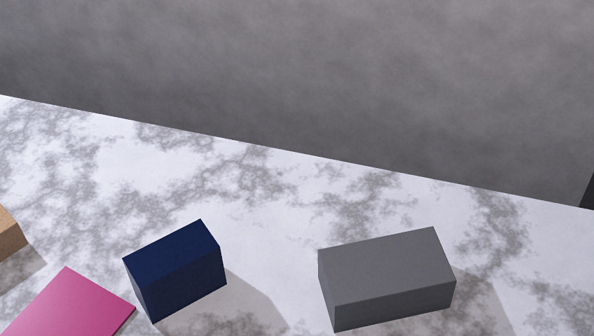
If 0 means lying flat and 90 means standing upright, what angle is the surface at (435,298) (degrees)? 90
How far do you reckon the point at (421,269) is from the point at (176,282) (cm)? 24.6
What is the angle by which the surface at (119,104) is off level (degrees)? 90
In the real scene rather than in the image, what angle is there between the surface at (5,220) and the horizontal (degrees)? 0
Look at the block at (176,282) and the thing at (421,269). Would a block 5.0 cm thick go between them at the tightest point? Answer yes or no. yes
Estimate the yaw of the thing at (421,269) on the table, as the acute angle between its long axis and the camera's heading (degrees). 79
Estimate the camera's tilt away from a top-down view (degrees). 40
